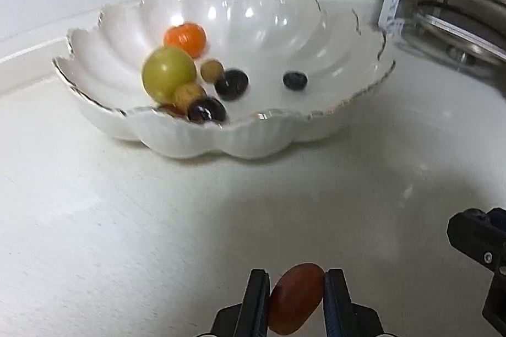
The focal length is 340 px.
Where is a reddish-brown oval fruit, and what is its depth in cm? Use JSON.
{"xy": [294, 305], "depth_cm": 11.5}
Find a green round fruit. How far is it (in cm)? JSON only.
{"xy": [168, 72], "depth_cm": 24.7}
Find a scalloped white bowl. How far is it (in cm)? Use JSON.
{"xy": [244, 144], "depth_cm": 19.8}
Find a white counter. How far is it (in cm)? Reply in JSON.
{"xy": [79, 237], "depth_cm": 18.4}
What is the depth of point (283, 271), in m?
0.19
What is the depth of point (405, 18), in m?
0.47
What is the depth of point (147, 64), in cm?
24.6
